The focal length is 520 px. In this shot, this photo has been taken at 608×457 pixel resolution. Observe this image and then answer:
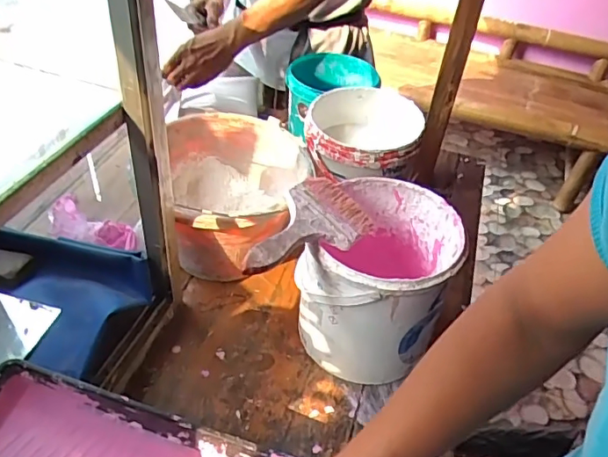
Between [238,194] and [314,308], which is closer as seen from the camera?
[314,308]

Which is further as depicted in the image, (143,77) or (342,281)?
(342,281)

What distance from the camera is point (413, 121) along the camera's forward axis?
2.742 ft

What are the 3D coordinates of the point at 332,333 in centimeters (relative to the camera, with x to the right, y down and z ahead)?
(3.4, 12.3, 61.5)

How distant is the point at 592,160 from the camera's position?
6.638ft

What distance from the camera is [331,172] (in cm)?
73.7

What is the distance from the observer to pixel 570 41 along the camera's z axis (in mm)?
2354

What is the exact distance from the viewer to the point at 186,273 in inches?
30.00

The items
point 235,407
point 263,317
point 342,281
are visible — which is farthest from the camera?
point 263,317

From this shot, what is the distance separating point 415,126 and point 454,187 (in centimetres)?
19.4

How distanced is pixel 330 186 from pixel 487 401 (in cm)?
31.5

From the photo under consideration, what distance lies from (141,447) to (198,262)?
272 millimetres

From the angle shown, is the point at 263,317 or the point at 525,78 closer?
the point at 263,317

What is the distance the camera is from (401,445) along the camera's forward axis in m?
0.354

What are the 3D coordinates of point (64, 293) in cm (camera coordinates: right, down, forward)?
(-29.9, 8.1, 65.2)

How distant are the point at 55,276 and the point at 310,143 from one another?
379mm

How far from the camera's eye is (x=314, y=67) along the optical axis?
0.949 metres

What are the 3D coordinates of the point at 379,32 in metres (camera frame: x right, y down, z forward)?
(0.330, -0.863, 2.299)

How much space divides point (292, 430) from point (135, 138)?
367mm

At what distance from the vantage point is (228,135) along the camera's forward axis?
0.801m

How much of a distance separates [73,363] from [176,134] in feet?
1.148

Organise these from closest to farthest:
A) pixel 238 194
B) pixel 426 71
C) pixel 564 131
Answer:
pixel 238 194 → pixel 564 131 → pixel 426 71

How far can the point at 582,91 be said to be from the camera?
223.2cm
